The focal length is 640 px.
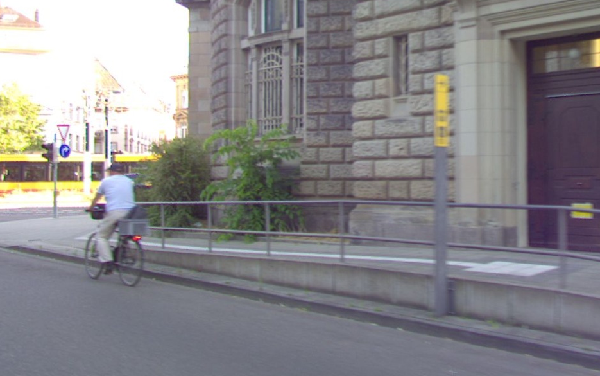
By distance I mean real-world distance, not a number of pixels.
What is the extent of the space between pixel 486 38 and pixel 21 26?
73114 mm

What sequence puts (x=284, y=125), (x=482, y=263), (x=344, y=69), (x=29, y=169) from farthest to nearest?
1. (x=29, y=169)
2. (x=284, y=125)
3. (x=344, y=69)
4. (x=482, y=263)

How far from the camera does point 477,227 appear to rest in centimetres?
924

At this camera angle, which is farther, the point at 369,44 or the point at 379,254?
the point at 369,44

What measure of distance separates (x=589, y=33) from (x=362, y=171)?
18.7 ft

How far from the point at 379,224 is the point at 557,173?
310 cm

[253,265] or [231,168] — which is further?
[231,168]

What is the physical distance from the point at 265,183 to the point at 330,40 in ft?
10.7

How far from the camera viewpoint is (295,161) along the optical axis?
14.4m

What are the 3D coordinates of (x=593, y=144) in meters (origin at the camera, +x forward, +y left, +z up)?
(8.91, -4.32, 0.61)

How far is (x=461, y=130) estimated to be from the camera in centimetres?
960

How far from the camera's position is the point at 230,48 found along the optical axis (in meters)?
15.9

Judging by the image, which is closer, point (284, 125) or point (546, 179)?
point (546, 179)

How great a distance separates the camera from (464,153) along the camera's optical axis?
375 inches

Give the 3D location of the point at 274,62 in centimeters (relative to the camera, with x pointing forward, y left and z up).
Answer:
(1496, 55, 281)

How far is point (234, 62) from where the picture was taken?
1590 centimetres

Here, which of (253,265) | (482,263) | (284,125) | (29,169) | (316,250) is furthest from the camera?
(29,169)

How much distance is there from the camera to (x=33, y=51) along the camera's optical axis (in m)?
71.9

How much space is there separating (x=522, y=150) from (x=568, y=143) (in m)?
0.71

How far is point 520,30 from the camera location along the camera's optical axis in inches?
356

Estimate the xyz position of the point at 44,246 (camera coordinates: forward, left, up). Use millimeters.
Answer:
(15708, 5692, -1266)

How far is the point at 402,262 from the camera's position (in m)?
8.35

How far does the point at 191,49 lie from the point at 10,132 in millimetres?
49130
